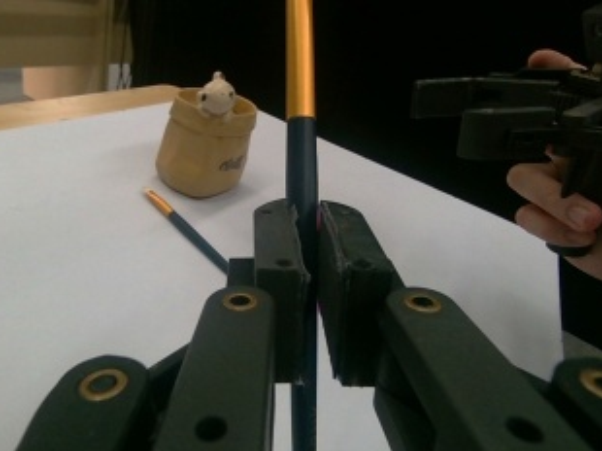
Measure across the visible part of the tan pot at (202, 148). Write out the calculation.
True size ≈ 7.3 cm
Edge pixels: (166, 134), (247, 154)
Size in the image = √((247 - 166)² + (154 - 134)²) = 83 px
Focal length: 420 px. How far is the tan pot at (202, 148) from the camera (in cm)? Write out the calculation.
Distance = focal length · true size / size in the image = 420 · 7.3 / 83 = 36.9 cm
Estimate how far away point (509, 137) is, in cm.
19.4
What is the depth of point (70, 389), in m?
0.057
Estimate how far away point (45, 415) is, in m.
0.053
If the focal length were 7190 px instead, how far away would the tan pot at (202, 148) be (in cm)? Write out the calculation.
Distance = focal length · true size / size in the image = 7190 · 7.3 / 83 = 632.4 cm
